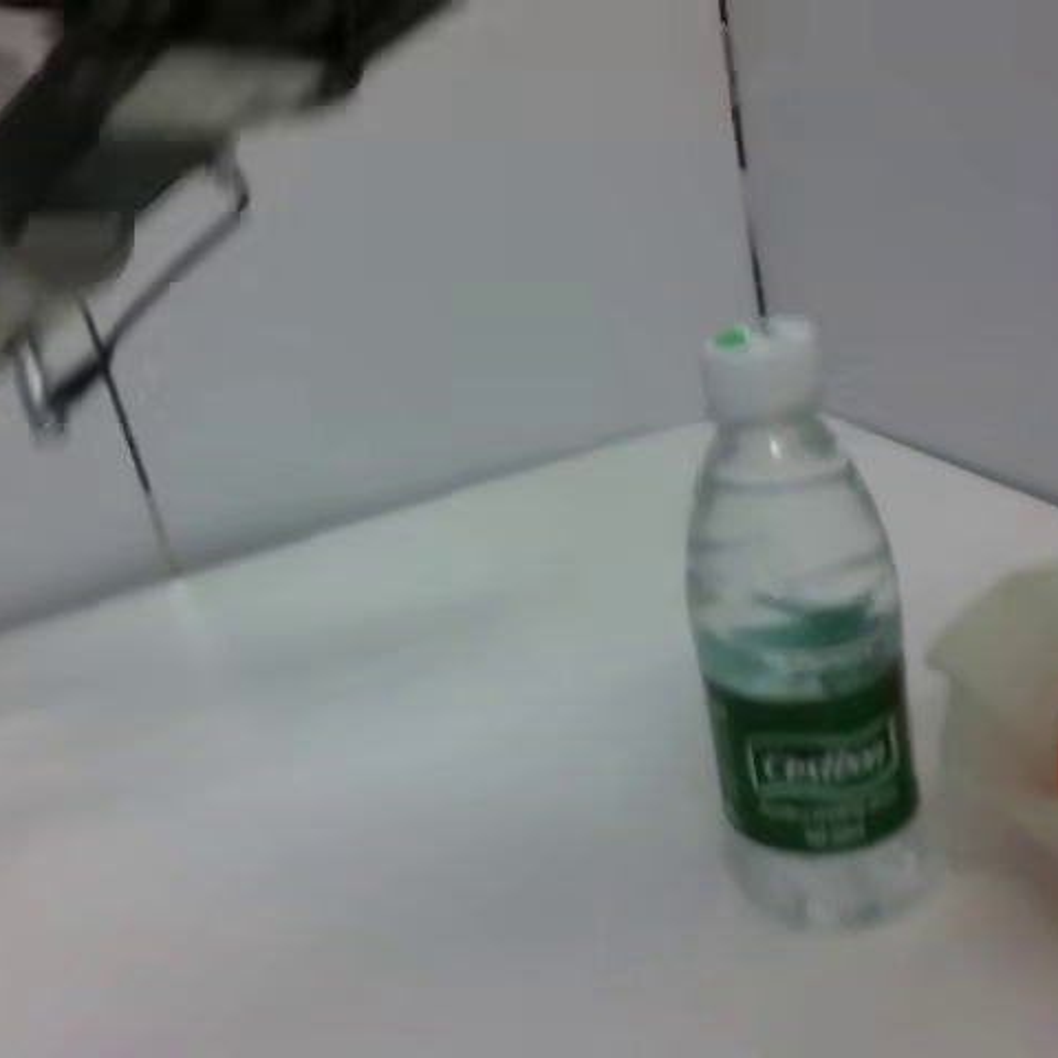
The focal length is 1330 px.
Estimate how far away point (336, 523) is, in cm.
83.0
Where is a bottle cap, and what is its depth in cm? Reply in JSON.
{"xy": [757, 364], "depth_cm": 35.5}
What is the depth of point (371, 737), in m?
0.569
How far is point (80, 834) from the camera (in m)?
0.547
